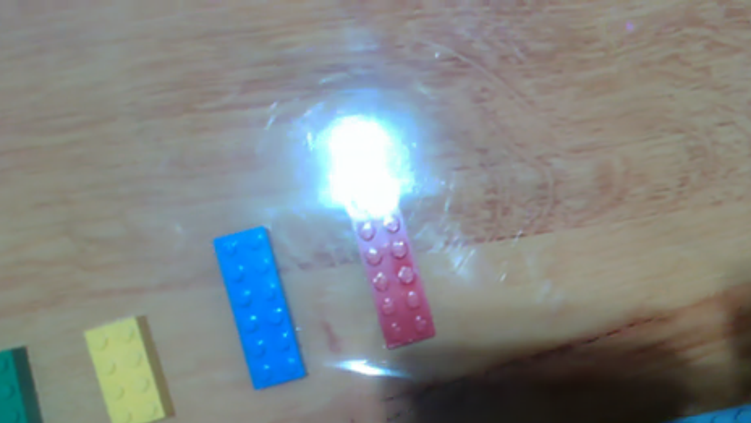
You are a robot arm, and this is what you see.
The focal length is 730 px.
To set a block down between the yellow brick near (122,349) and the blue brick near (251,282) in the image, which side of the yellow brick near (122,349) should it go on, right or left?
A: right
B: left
A

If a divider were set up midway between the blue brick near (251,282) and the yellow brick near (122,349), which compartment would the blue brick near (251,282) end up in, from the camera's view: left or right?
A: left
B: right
B

